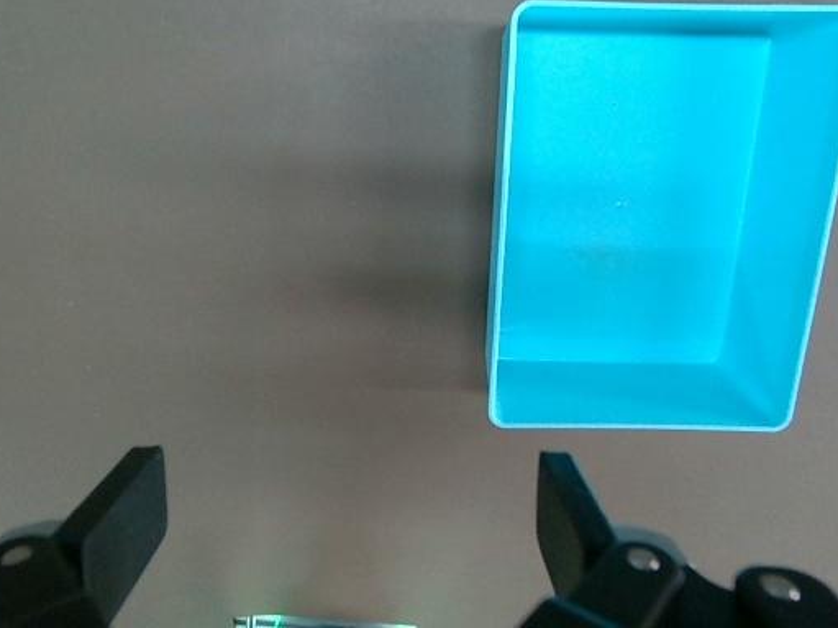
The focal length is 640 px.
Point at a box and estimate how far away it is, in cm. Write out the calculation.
Position in the image: (791, 200)
Endpoints: (668, 428), (685, 5)
Size in pixels = sqrt((685 - 668)**2 + (428 - 5)**2) = 423 px
True size ~ 32.2 cm
Depth = focal length * true size / size in pixels = 640 * 32.2 / 423 = 48.7 cm
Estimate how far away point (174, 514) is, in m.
0.643
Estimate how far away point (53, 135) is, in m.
0.551
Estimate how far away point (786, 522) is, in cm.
63.6
